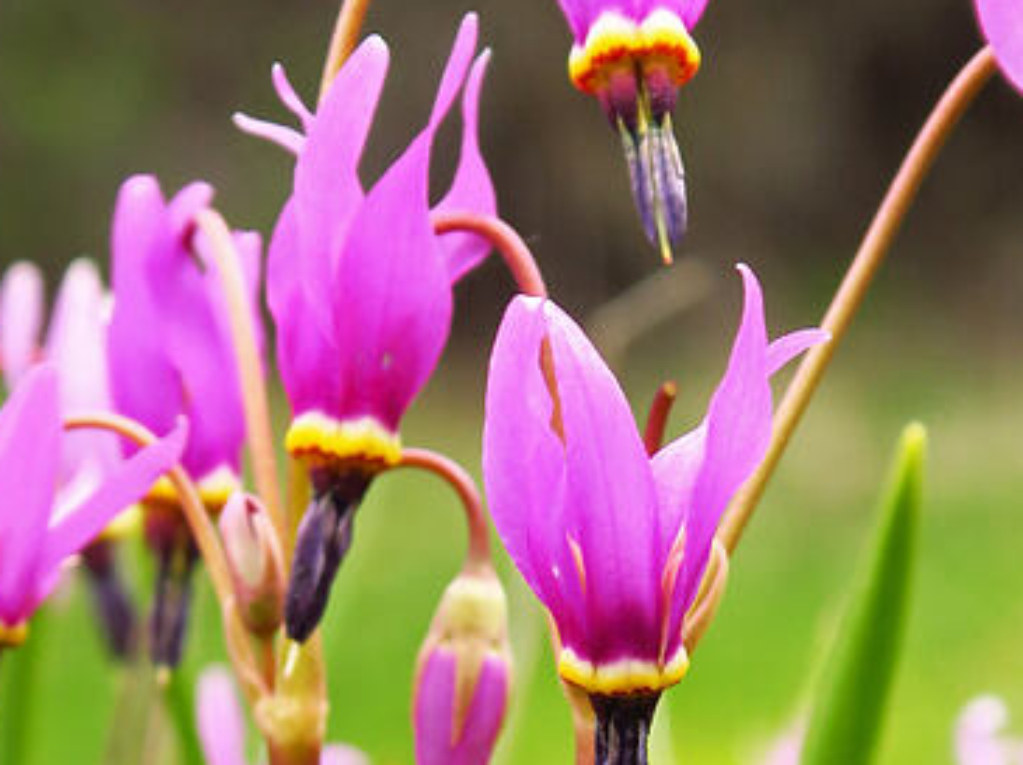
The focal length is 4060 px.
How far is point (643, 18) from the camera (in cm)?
15.6
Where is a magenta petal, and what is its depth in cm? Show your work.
Position in the image: (528, 455)
Edges: (514, 301), (556, 620)
Size in pixels = sqrt((556 - 514)^2 + (620 - 301)^2) = 322 px
Actual size: about 1.2 cm
Distance = focal length * actual size / size in pixels = 4060 * 1.2 / 322 = 15.1 cm
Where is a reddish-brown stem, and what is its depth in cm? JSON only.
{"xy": [870, 267], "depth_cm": 15.4}
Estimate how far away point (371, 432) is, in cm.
15.3
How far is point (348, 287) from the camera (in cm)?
15.2
